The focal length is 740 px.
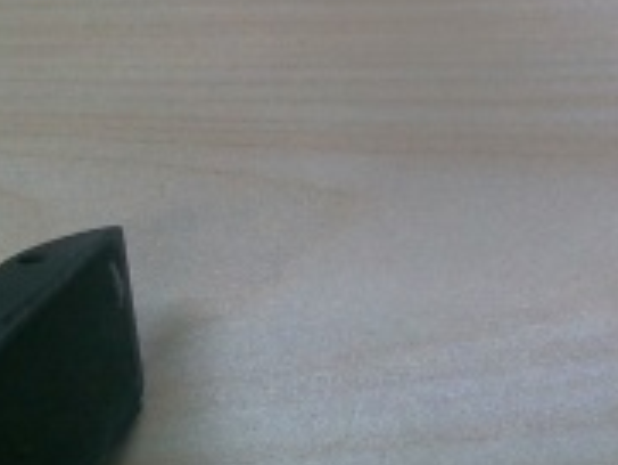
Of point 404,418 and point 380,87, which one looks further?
point 380,87

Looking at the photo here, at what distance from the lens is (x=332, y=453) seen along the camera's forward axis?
96 mm

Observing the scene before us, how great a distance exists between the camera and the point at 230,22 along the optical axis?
5.07 inches

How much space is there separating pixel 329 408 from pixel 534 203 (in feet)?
0.137

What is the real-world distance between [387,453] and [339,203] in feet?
0.120

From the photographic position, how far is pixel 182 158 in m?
0.118

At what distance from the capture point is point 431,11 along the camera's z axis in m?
0.124

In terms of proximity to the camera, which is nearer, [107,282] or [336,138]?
[107,282]

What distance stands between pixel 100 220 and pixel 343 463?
51 mm

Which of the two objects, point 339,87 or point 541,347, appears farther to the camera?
point 339,87

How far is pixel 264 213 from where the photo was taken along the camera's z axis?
11.2 centimetres

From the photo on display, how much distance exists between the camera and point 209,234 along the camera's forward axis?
11.2 centimetres

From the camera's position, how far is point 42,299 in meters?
0.074

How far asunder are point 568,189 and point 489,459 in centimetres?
4.1

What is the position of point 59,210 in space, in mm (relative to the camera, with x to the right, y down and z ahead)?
(-36, -3, 117)

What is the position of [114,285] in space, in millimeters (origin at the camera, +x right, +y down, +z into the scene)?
(-21, 6, 85)

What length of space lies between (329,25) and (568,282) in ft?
0.194

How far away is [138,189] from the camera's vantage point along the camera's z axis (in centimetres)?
11.7

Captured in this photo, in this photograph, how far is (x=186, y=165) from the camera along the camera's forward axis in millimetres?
118

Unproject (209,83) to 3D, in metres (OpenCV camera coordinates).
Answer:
(-0.016, -0.024, 0.124)
